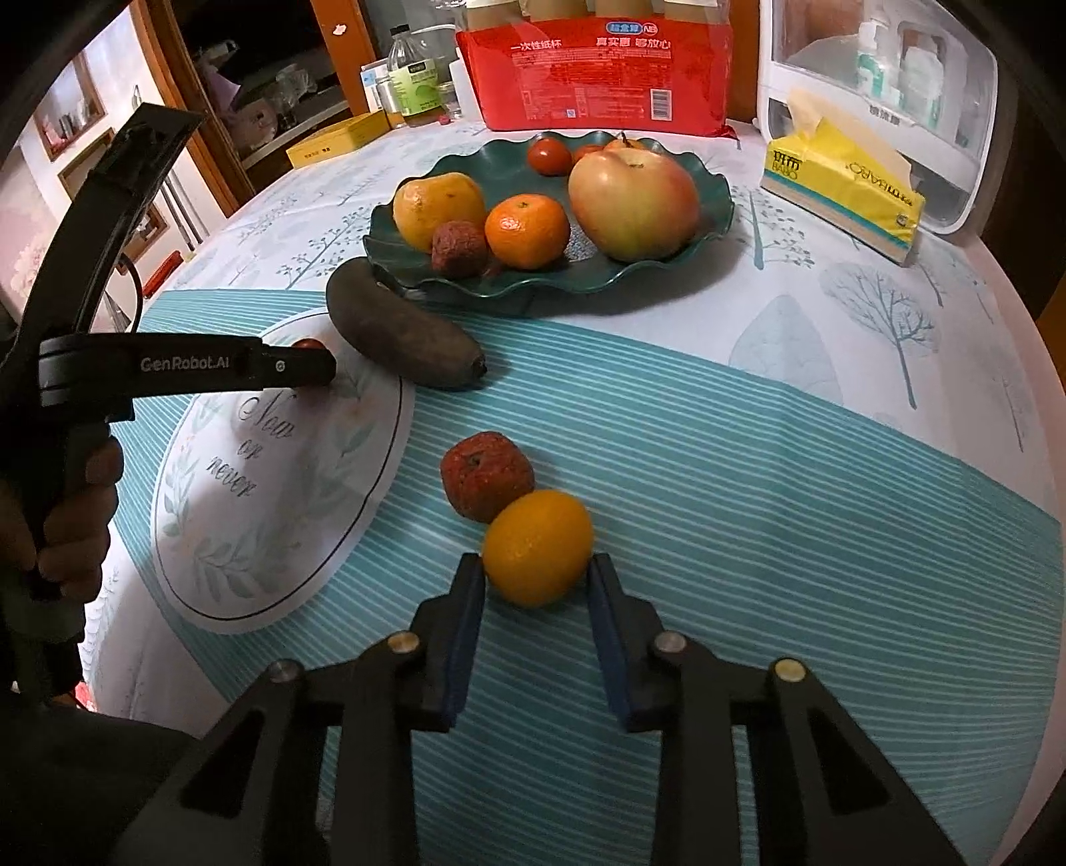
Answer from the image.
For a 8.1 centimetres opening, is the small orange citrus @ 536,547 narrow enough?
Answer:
Yes.
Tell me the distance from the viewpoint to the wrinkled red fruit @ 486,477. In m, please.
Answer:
0.126
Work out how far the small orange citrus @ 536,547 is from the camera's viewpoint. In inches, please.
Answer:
4.3
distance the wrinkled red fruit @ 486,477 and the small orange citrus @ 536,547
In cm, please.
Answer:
3.0
